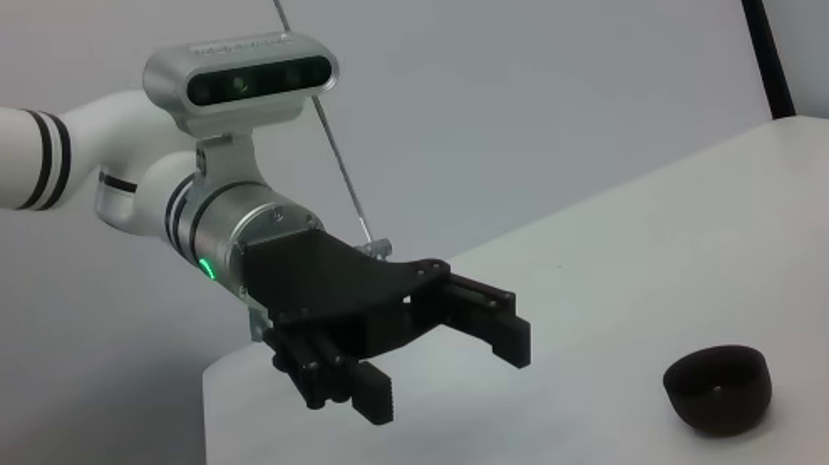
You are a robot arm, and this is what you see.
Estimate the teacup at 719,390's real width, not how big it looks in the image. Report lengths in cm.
5 centimeters

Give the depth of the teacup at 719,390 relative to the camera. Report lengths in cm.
51 centimeters

